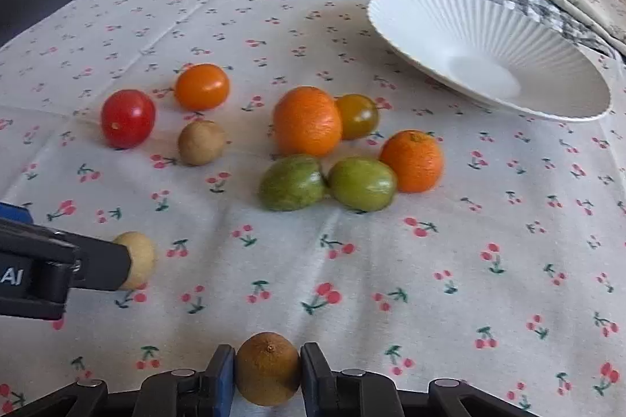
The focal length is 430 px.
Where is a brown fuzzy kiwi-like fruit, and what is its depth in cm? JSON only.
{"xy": [267, 363], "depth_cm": 12.7}
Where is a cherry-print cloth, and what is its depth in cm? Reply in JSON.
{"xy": [557, 275], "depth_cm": 19.6}
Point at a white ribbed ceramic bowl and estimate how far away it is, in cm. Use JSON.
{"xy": [478, 47], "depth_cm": 32.9}
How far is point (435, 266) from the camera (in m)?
0.200
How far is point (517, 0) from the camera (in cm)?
36.9
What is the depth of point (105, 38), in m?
0.353
